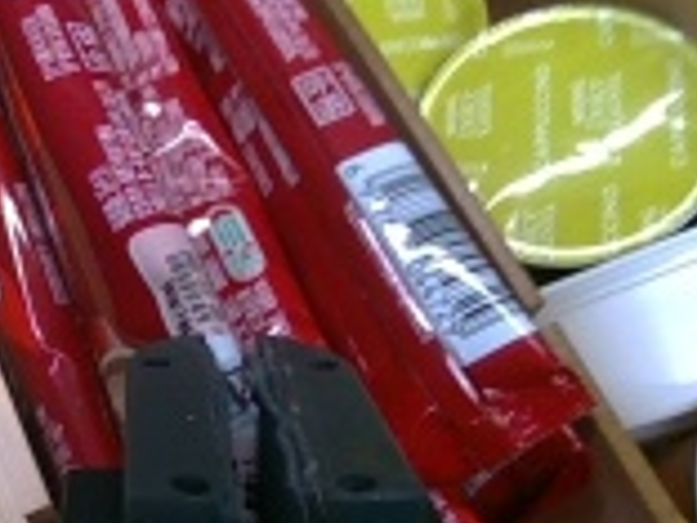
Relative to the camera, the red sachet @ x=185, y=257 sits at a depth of 4.9 inches.
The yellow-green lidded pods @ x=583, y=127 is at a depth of 7.4 inches.
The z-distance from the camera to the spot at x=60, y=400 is 4.7 inches.
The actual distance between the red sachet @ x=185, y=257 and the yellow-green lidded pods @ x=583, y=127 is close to 3.6 inches.
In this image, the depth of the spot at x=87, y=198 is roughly 5.1 inches.
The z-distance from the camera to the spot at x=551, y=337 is 5.2 inches.
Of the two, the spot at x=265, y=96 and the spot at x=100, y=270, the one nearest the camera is the spot at x=100, y=270.
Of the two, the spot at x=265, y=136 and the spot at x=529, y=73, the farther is the spot at x=529, y=73.
